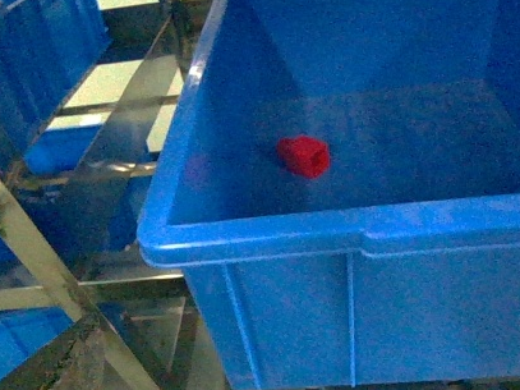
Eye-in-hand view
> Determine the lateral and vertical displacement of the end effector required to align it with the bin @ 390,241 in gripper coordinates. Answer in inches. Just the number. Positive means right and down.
[1.8, 2.4]
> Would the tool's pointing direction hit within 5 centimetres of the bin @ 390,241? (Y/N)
N
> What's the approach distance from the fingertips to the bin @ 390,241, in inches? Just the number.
5.0
